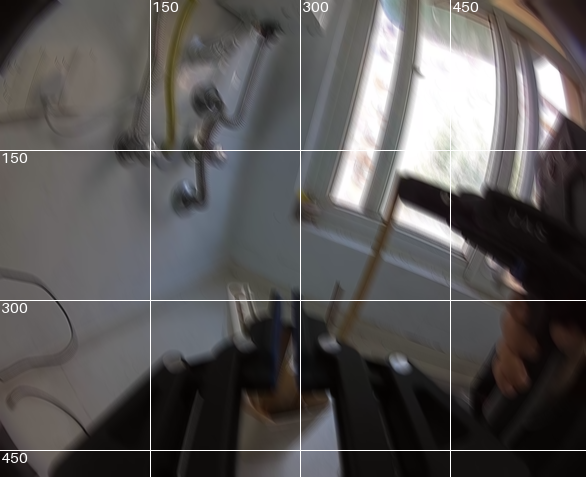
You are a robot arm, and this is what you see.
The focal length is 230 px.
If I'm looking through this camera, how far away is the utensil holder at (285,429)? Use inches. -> 6.7 inches
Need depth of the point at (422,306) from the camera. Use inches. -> 19.2 inches
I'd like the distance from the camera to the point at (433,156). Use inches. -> 19.6 inches
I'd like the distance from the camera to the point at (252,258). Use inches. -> 26.0 inches
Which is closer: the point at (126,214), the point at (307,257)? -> The point at (126,214)
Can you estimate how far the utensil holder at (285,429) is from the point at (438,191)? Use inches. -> 9.7 inches
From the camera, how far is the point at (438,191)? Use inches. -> 4.9 inches
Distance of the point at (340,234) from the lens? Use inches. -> 23.1 inches
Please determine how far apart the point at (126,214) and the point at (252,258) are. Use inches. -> 15.7 inches
